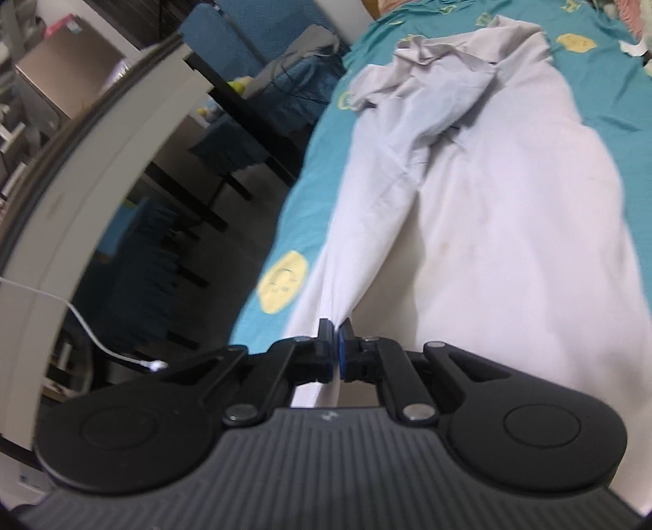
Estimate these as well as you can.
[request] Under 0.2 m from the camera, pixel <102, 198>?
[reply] no
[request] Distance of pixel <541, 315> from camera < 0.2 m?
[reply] yes
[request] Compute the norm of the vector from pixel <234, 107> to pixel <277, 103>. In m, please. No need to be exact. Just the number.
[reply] 0.28
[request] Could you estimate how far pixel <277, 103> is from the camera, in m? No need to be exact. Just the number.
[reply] 1.01
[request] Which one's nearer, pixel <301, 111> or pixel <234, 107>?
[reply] pixel <234, 107>
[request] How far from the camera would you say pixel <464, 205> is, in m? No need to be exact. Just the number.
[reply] 0.24
